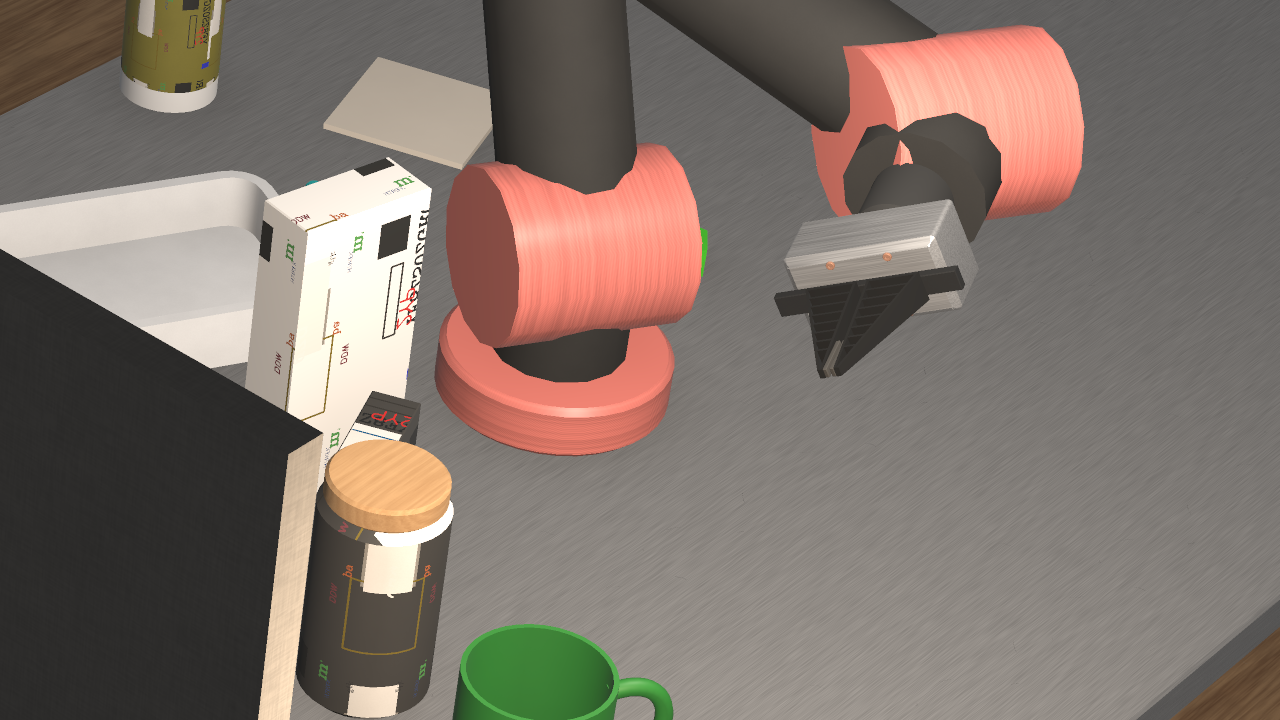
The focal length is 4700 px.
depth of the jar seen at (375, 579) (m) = 2.49
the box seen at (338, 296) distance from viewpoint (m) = 2.64
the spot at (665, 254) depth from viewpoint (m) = 2.74
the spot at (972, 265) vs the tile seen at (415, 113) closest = spot at (972, 265)
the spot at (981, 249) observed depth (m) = 3.03
